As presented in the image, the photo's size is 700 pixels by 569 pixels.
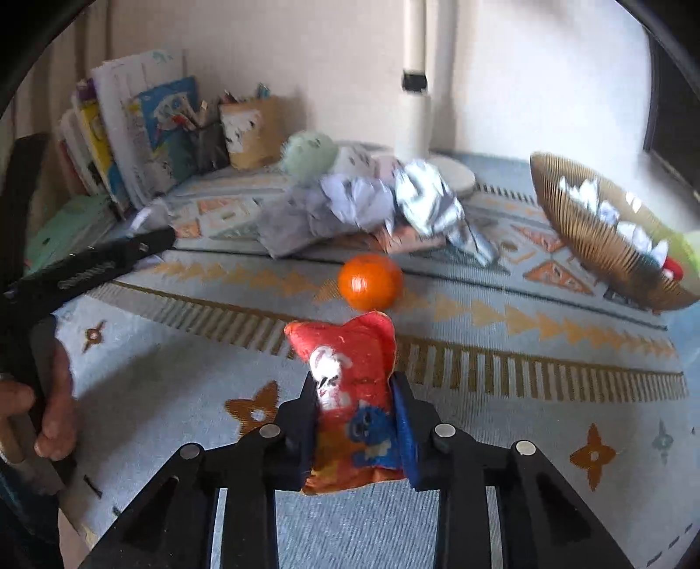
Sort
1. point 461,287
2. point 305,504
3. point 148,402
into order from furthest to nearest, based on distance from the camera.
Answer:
point 461,287, point 148,402, point 305,504

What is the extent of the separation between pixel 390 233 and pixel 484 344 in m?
0.098

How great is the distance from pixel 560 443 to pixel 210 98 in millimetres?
658

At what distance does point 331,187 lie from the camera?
171 millimetres

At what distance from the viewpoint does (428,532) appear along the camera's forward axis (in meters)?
0.084

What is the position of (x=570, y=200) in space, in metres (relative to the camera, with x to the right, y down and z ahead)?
(0.173, -0.085, 0.150)

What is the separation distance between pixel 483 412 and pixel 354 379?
0.248ft

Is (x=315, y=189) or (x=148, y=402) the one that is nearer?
(x=148, y=402)

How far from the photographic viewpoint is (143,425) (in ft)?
0.380

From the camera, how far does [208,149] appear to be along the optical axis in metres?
0.369

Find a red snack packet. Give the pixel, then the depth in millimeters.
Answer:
(350, 403), 91 millimeters

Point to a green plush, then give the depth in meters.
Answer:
[309,151], 0.180 meters

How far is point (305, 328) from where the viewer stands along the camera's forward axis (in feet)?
0.375

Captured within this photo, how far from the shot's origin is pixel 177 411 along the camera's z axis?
0.124 metres

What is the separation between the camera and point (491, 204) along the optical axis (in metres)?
0.265

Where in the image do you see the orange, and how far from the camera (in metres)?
[370,281], 0.146 metres

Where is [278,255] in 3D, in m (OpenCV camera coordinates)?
(-0.058, -0.041, 0.203)

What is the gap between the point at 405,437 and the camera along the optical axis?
7.8 centimetres

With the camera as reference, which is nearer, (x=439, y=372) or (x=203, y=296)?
(x=439, y=372)

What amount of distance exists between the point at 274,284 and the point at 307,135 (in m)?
0.125
